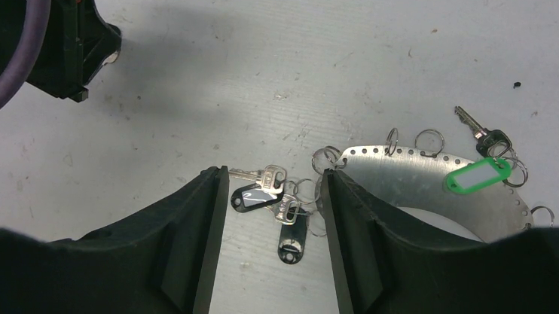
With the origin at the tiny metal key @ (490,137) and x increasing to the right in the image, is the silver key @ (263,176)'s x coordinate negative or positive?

negative

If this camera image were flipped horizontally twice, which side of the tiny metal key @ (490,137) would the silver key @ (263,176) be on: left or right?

left

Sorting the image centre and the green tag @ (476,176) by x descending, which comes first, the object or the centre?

the object

